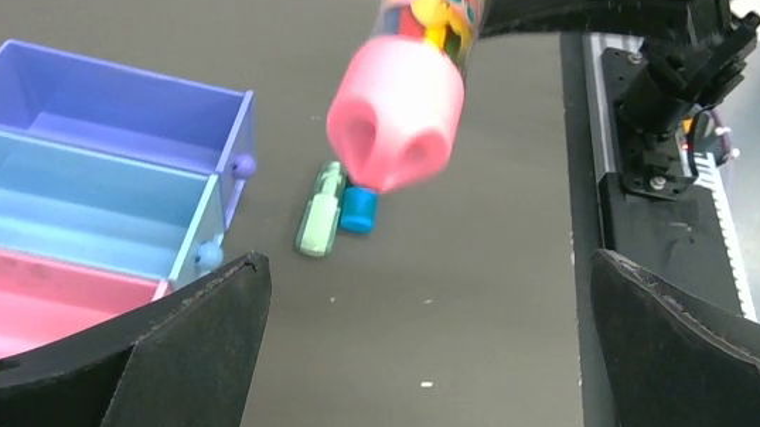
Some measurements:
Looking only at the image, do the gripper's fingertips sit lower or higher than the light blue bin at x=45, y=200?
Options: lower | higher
lower
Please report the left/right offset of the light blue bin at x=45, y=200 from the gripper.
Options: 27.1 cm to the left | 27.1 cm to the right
27.1 cm to the left
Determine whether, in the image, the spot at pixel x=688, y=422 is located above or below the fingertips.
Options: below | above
below
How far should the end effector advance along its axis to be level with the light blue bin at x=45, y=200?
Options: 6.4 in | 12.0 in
6.4 in
